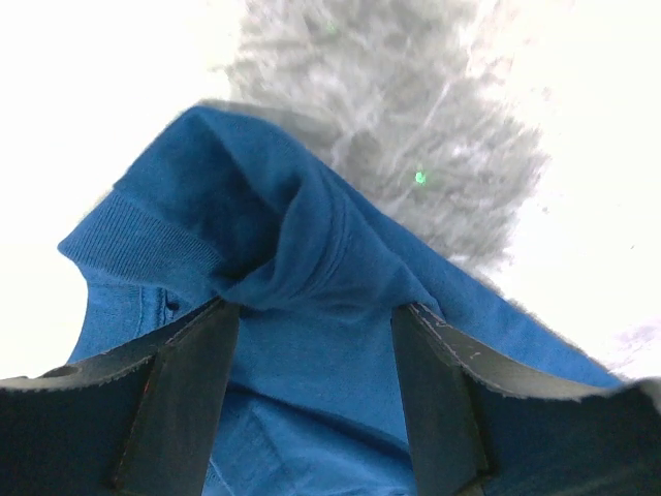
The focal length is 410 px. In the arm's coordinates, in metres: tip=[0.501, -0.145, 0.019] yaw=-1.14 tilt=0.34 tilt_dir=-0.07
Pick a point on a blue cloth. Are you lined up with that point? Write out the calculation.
Blue cloth: pixel (225, 211)
Spot straight below the gripper: (310, 284)
Error right in the image ~ -0.028 m
Error up in the image ~ 0.032 m
Image right, in the arm's axes = (cos(yaw), sin(yaw)) = (cos(-1.14), sin(-1.14)) = (0.418, -0.909)
Image up, in the arm's axes = (-sin(yaw), cos(yaw)) = (0.909, 0.418)
Move = error right * image right + error up * image up = -0.028 * (0.418, -0.909) + 0.032 * (0.909, 0.418) = (0.017, 0.039) m
Target = tip + move = (0.501, -0.145) + (0.017, 0.039) = (0.518, -0.106) m
Distance to move = sqrt(0.017**2 + 0.039**2) = 0.043 m
Lined up (within 0.02 m)? 0.043 >= 0.02, so no
